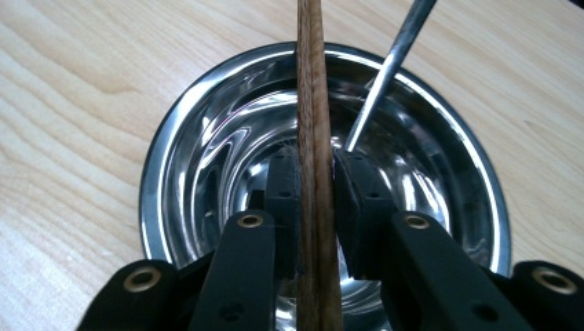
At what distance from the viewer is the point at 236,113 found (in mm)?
132

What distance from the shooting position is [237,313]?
1.93 inches

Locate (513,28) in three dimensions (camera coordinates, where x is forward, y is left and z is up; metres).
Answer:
(0.253, -0.190, 0.118)

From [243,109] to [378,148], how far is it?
0.071 m

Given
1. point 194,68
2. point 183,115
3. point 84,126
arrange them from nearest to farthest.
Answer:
point 183,115 → point 84,126 → point 194,68

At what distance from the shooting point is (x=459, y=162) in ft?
0.431

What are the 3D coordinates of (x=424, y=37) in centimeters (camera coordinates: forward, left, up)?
(22.9, -10.3, 9.9)

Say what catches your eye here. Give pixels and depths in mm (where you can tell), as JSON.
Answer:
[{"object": "thin metal rod", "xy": [386, 76], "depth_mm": 137}, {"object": "wooden stick", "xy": [313, 104]}]

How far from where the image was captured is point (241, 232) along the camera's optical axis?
6.8cm

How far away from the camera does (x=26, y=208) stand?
136 mm

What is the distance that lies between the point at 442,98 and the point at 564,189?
0.132m

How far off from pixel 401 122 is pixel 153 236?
11.8cm

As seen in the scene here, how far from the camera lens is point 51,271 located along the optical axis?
0.422 ft

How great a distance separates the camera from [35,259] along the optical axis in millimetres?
129

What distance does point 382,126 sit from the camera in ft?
0.492

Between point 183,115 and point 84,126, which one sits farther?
point 84,126

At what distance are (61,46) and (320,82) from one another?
0.520 feet

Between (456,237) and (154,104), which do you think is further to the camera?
(154,104)
